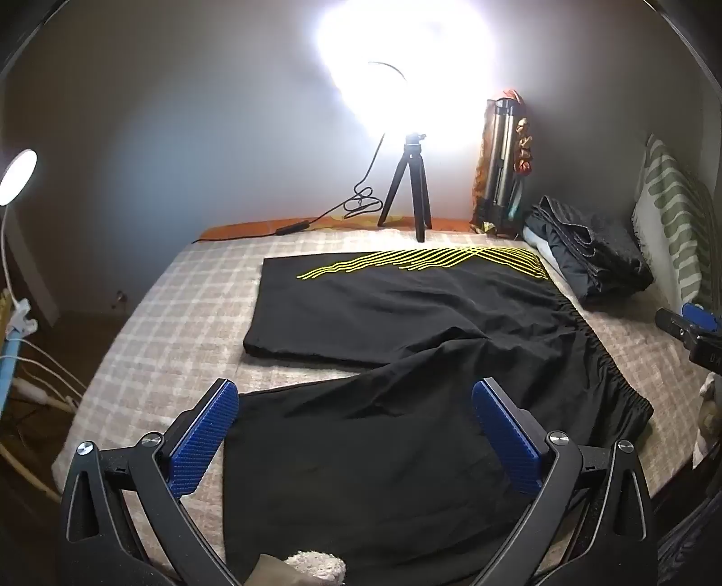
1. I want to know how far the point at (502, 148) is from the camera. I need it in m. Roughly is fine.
0.43m.
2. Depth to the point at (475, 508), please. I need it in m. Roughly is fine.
0.16m.
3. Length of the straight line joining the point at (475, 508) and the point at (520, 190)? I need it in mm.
554mm.
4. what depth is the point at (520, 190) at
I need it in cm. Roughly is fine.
47cm.
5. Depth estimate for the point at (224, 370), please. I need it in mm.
280mm.
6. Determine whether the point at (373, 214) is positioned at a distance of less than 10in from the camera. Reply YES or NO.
NO.
